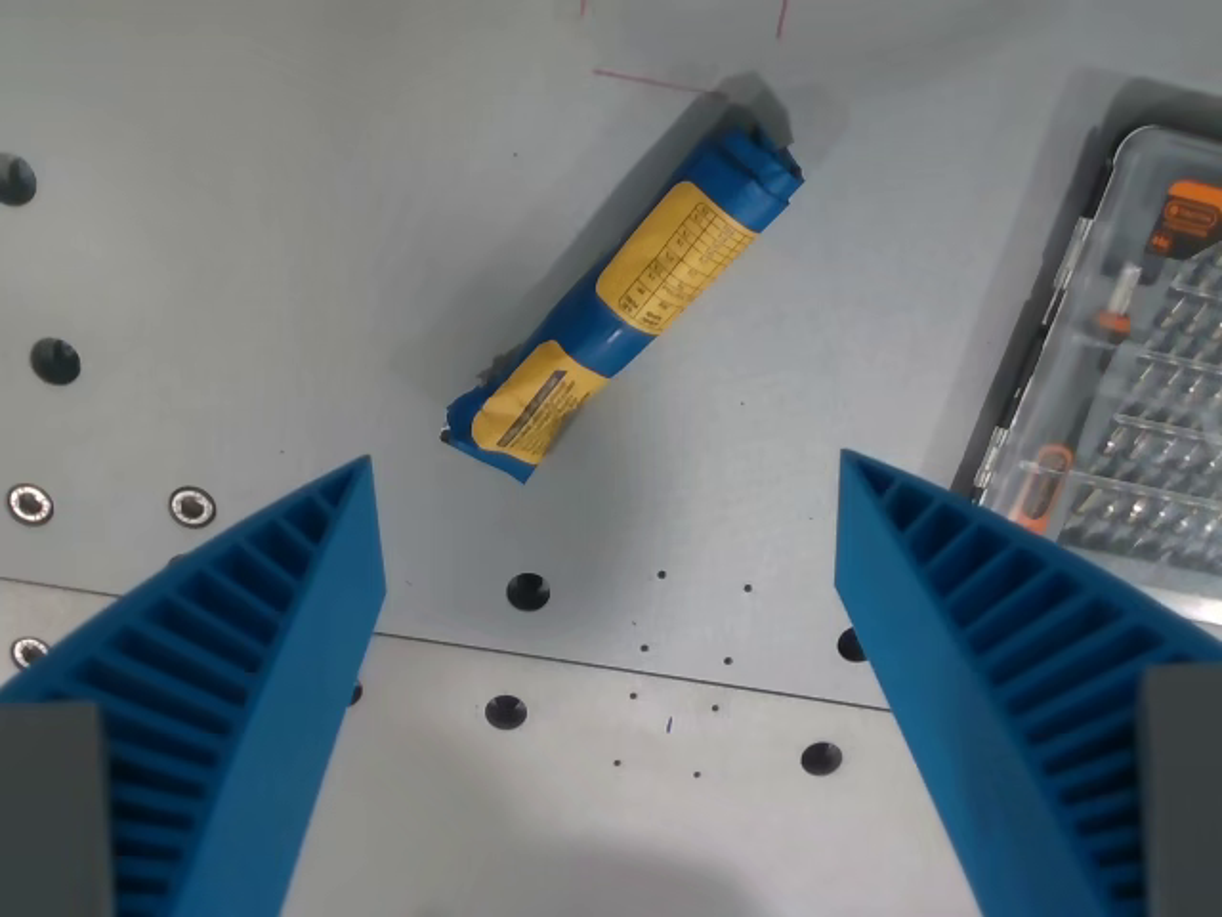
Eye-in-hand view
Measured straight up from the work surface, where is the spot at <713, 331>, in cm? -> 0
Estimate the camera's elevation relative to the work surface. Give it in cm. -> 41
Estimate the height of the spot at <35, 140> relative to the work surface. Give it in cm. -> 0
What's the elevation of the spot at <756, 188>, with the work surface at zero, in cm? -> 4
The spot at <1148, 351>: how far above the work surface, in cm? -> 2
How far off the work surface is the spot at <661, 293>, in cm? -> 4
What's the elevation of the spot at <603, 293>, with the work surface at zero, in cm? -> 3
